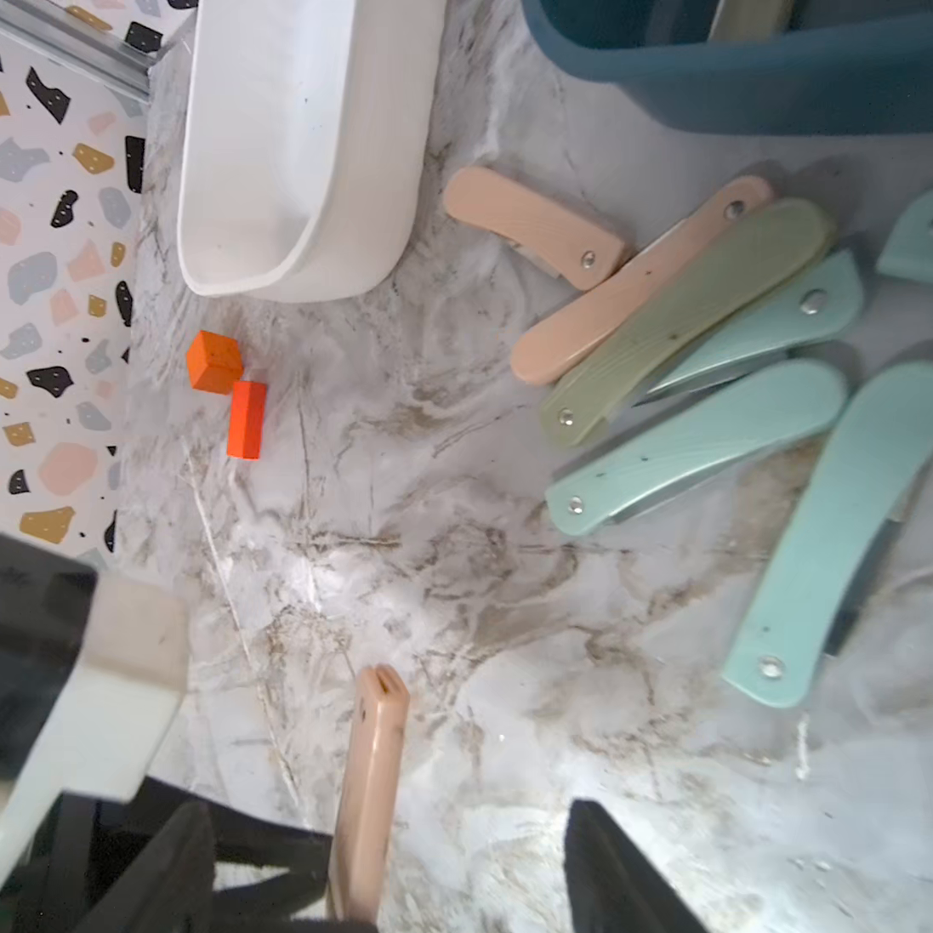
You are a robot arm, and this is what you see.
What is the depth value of the curved knife @ x=774, y=409 in centimeters? Digits only. -> 16.9
Teleop here, how wide is the curved knife @ x=774, y=409 so I can set the jaws in centimeters? Digits only. -> 2.1
